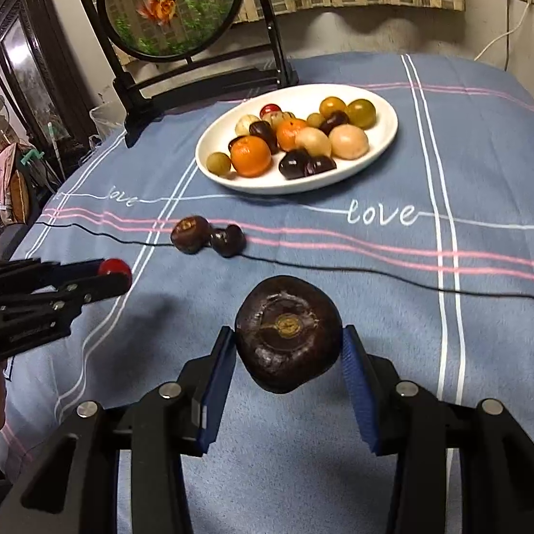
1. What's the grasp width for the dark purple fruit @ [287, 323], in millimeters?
Roughly 44 mm.
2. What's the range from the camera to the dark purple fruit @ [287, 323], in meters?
0.113 m.
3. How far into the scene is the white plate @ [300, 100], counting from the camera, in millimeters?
It's 408 mm away.
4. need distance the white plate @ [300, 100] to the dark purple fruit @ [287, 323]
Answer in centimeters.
It's about 40.0 cm.
